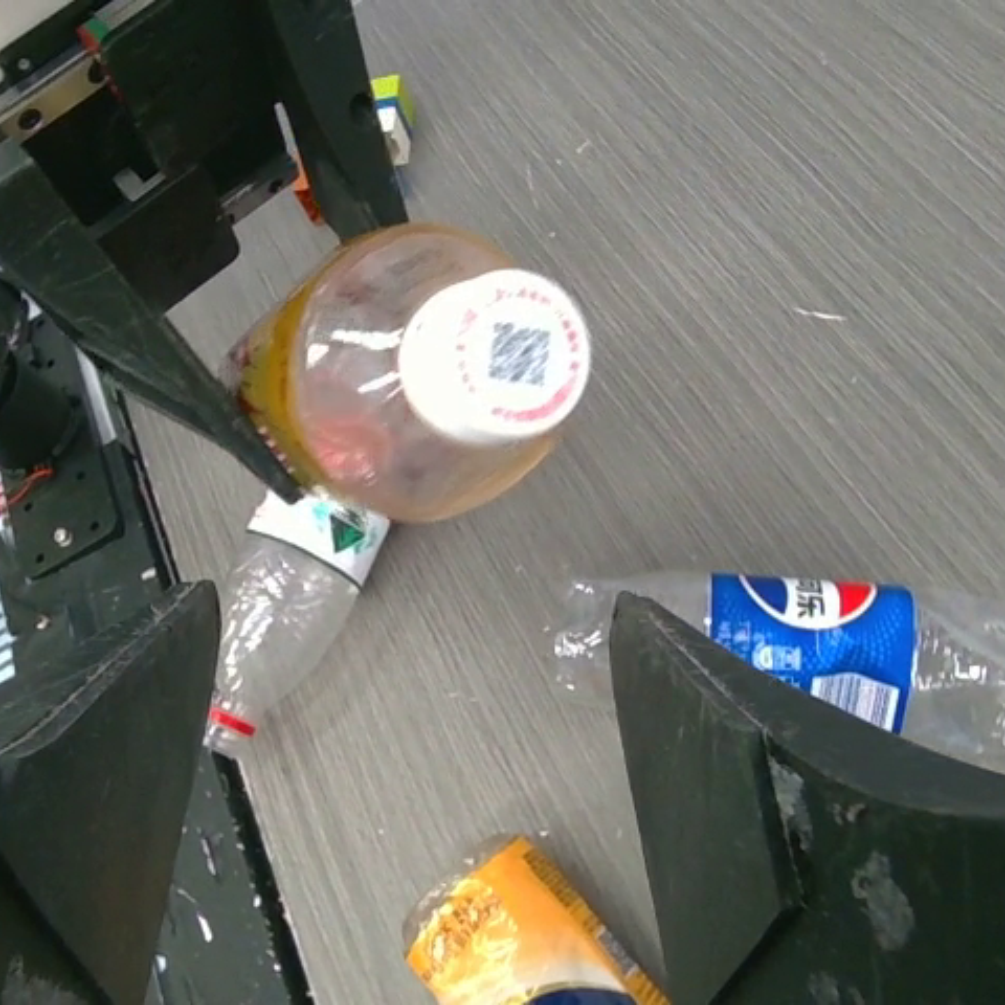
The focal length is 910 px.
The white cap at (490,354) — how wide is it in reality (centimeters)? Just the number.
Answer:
3.3
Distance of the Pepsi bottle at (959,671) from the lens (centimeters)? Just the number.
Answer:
34.1
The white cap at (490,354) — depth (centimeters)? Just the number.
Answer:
15.4
